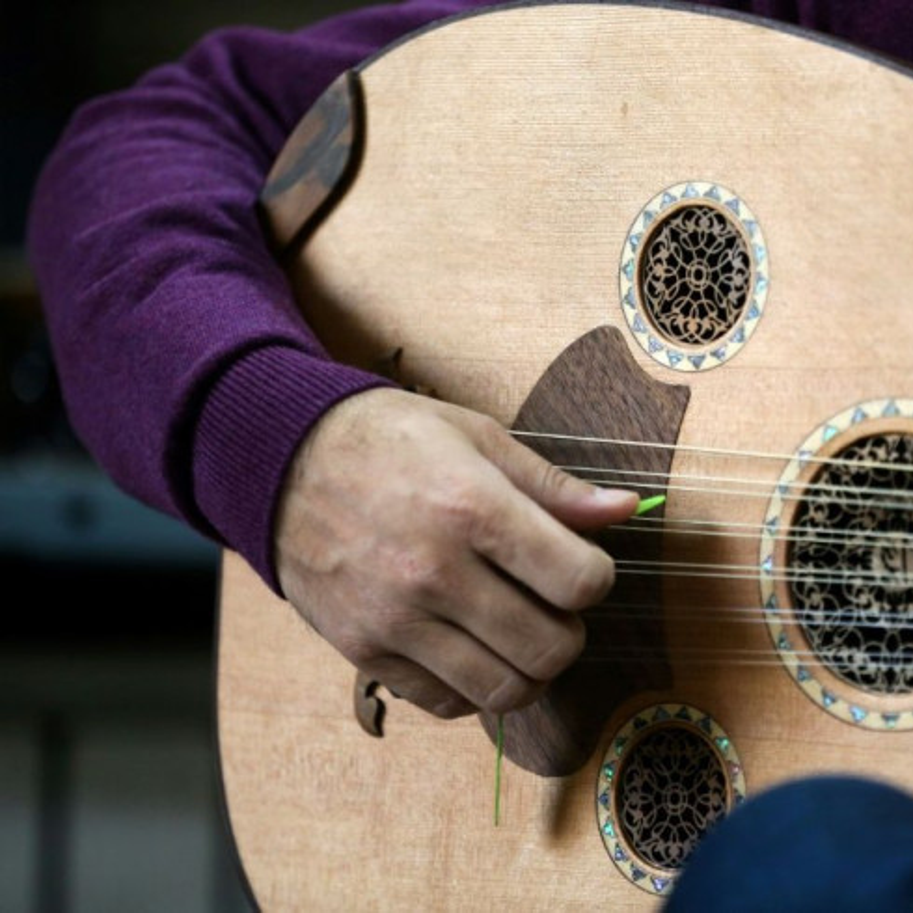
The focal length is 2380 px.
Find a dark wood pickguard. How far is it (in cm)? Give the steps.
Location: (634, 602)
Edges: (574, 770), (615, 330)
Apparent span = √((615 - 574)² + (770 - 330)²) = 442 px
Actual span ≈ 16.3 cm
Depth = focal length · actual span / apparent span = 2380 · 16.3 / 442 = 87.8 cm
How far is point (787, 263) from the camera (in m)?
0.839
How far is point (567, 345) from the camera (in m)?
0.894
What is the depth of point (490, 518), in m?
0.806
